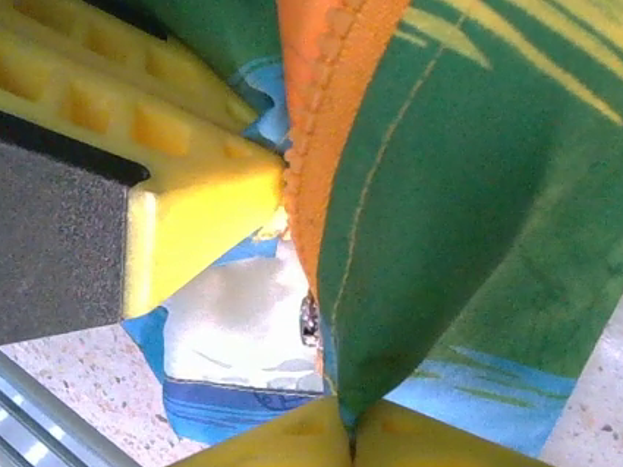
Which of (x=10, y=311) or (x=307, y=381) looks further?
(x=307, y=381)

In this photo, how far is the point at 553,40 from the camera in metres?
0.093

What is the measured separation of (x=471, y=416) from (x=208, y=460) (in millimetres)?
73

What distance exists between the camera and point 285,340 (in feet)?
0.496

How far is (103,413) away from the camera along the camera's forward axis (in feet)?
0.740

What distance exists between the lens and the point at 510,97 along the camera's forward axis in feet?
0.321

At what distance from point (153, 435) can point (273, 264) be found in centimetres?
10.3

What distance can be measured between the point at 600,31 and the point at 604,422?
0.081 m

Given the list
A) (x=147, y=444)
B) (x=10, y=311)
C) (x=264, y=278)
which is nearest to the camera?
(x=10, y=311)

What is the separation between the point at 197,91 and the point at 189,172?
2.6cm

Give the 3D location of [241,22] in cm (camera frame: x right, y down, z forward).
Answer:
(-1.4, -4.3, 11.5)

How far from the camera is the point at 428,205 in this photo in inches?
4.14

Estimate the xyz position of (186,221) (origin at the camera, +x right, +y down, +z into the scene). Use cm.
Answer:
(-2.1, -0.2, 9.8)

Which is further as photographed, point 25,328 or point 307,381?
point 307,381

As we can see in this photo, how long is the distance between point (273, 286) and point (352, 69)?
0.224 ft

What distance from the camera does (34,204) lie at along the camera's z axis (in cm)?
8.5

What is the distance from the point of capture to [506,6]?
92 millimetres

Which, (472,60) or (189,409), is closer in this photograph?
(472,60)

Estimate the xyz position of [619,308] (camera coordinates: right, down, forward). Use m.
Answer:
(0.061, 0.015, 0.111)

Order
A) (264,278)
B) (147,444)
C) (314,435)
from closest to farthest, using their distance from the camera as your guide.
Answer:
(314,435) → (264,278) → (147,444)

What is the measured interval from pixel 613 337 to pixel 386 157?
0.060 meters

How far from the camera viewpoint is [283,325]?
15.0 cm

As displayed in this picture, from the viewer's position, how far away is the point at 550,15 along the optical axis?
9.2 centimetres
